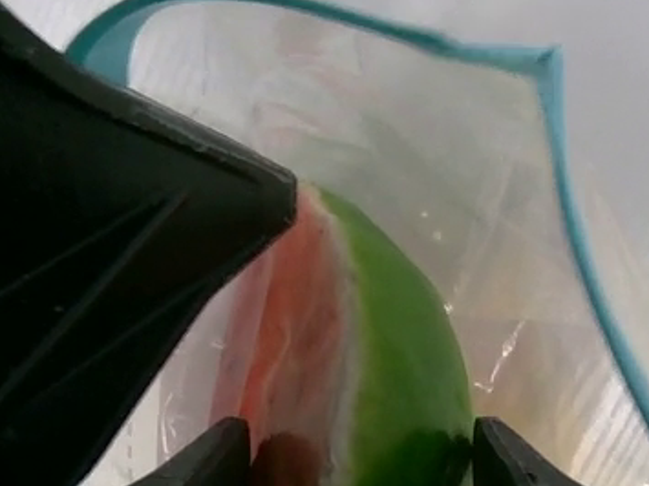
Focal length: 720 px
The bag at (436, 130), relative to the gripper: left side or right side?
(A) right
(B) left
A
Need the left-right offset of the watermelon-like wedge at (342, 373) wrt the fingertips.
left: 2 mm
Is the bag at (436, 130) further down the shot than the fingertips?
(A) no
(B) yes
A
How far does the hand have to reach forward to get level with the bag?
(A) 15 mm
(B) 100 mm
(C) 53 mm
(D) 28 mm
B
